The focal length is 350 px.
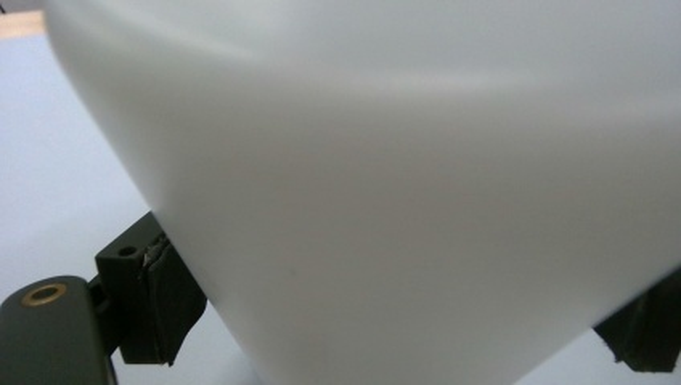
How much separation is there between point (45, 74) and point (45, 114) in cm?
5.2

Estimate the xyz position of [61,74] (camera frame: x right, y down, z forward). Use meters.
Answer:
(-0.200, -0.085, 0.250)

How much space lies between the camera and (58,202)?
6.88 inches

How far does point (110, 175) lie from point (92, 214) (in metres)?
0.03

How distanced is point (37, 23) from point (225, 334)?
35.8 cm

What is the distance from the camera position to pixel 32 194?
0.18 m

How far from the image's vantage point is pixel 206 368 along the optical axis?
13.6 centimetres

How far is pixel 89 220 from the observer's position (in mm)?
171

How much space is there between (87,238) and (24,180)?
55mm

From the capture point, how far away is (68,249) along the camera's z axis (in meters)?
0.16

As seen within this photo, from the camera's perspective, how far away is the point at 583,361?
0.16m

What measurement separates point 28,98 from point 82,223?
12.2 centimetres

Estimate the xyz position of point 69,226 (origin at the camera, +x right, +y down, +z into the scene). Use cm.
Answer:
(-13.0, 1.7, 16.7)

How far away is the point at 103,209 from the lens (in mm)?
177

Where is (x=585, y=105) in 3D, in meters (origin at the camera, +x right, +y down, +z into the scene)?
(0.071, -0.025, 0.099)

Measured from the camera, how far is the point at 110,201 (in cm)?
18.1

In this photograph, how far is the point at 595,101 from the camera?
100 mm

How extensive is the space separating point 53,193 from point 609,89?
24.3 cm
